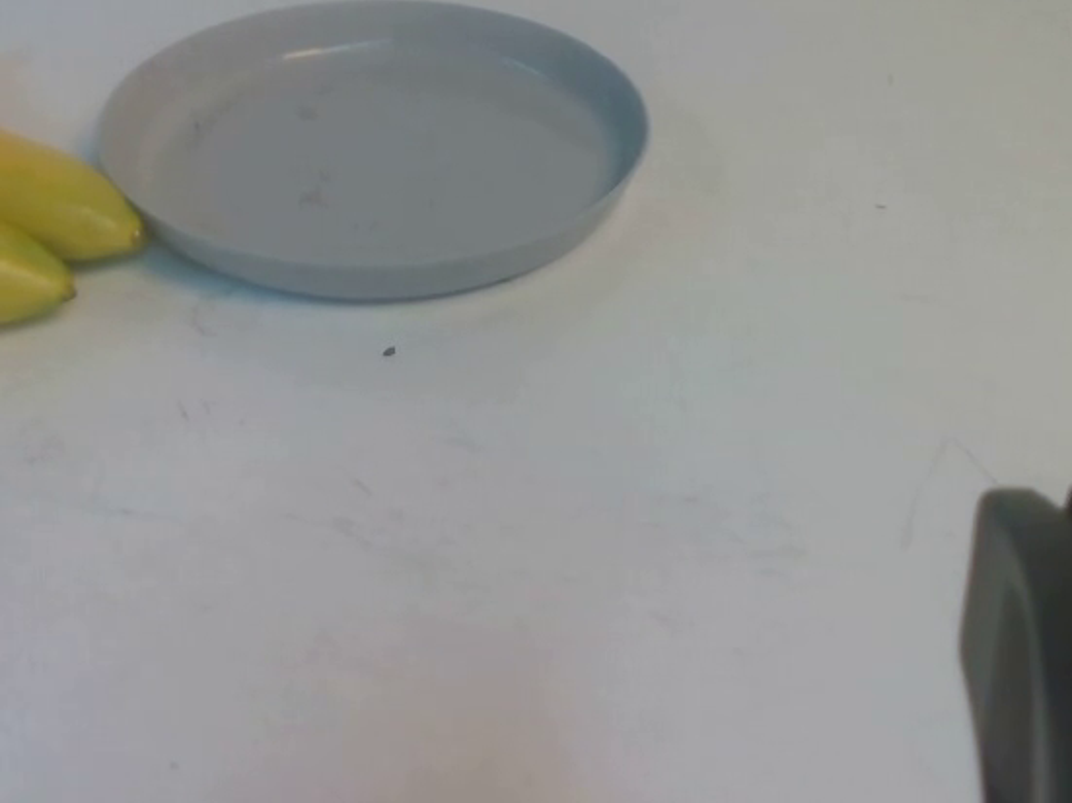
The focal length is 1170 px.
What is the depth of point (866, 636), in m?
0.300
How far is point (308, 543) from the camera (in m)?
0.311
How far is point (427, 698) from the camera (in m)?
0.278
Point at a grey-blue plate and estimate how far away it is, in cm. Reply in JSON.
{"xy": [372, 142], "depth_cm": 45.8}
